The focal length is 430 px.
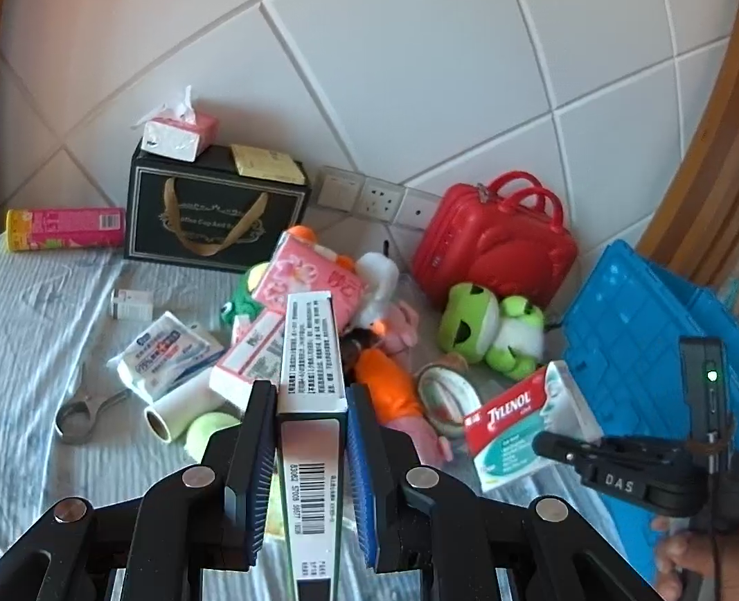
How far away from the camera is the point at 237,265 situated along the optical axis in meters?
0.693

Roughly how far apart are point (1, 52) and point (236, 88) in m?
0.450

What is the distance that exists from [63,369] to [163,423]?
16.6 cm

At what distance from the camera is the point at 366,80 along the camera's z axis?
0.662 meters

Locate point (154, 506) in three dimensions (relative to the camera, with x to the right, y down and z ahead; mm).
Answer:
(-34, 35, 58)

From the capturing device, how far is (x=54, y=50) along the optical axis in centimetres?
47.3

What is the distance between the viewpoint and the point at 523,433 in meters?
0.315

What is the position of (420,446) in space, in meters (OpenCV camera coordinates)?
(0.059, 0.161, 0.452)

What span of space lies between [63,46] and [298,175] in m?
0.473

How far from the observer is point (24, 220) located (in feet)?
1.623

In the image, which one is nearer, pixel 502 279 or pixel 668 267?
pixel 502 279

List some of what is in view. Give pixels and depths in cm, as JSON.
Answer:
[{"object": "blue crate", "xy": [667, 351], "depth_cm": 51.5}]

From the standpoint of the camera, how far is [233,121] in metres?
0.653

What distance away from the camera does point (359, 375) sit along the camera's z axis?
1.696 feet

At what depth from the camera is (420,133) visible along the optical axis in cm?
74.9

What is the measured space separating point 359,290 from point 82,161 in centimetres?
56.1

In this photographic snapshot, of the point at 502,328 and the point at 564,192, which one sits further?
the point at 564,192

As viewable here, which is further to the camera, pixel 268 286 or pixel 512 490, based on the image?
pixel 512 490
